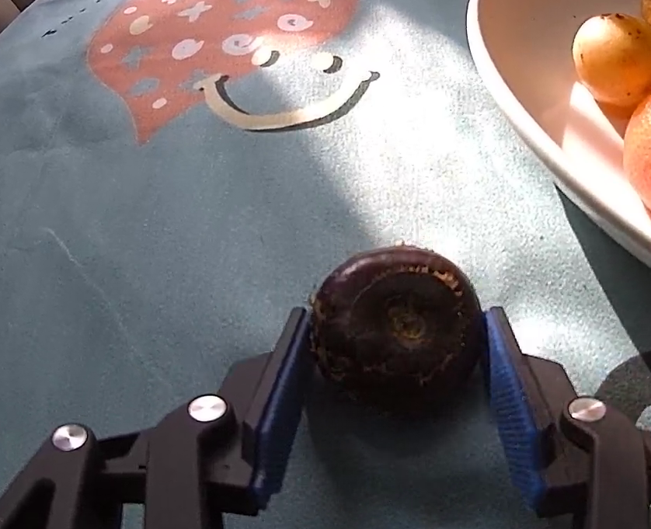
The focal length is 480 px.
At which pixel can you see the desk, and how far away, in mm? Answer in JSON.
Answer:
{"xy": [83, 286], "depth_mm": 155}

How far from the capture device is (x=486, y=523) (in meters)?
0.100

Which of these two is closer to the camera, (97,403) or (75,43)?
(97,403)

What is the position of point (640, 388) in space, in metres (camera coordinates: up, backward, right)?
(-0.037, -0.107, 0.083)

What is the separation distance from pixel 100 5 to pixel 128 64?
105mm

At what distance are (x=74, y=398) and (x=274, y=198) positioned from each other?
0.097 metres

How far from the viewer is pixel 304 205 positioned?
0.528ft

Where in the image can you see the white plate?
(519, 92)

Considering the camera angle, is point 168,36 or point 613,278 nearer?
point 613,278

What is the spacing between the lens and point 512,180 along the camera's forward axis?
0.493 ft

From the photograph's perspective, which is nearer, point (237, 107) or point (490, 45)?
point (490, 45)

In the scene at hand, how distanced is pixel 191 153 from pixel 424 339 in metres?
0.121

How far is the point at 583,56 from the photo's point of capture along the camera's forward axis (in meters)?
0.141

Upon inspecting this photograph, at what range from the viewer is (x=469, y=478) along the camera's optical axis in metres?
0.107

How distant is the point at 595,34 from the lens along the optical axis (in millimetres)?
134

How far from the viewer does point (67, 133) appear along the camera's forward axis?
19.9cm

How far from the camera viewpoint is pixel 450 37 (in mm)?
197

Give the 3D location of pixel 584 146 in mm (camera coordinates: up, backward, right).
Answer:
(39, -143, 89)

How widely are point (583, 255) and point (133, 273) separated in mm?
146
